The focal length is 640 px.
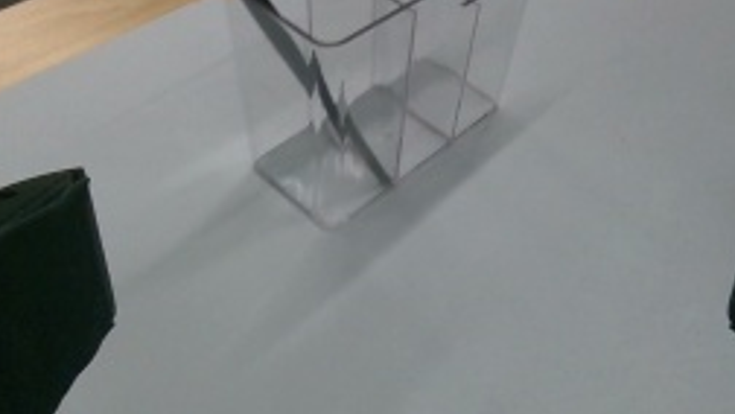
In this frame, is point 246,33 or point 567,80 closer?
point 246,33

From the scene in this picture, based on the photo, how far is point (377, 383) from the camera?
0.242m

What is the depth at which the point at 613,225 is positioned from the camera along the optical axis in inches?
11.66

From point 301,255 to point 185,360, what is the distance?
0.220 ft

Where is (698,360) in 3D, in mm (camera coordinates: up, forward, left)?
(-63, 252, -136)

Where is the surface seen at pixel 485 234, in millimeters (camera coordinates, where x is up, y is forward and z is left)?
(-13, 291, -55)

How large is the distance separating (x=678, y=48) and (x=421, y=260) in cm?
23.0

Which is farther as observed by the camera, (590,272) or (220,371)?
(590,272)

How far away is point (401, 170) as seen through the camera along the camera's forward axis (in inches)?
11.95

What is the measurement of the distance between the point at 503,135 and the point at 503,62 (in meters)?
0.039

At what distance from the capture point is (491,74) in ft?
1.018

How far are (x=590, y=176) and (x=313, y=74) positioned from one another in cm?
16.3

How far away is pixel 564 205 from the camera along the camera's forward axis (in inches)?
11.94

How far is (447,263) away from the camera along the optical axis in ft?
0.918

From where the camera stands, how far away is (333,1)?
0.871 feet

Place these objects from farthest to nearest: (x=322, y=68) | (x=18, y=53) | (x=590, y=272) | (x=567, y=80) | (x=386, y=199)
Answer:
(x=18, y=53), (x=567, y=80), (x=386, y=199), (x=590, y=272), (x=322, y=68)

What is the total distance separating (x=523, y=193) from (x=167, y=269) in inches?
6.65

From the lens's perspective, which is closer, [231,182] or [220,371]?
[220,371]

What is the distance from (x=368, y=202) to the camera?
297 millimetres

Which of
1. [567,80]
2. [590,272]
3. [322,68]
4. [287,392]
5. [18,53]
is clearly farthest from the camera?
[18,53]

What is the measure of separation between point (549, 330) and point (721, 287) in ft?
0.279

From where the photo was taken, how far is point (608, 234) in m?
0.293

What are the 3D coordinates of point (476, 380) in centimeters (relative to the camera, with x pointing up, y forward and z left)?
(-6.8, 24.5, -4.3)
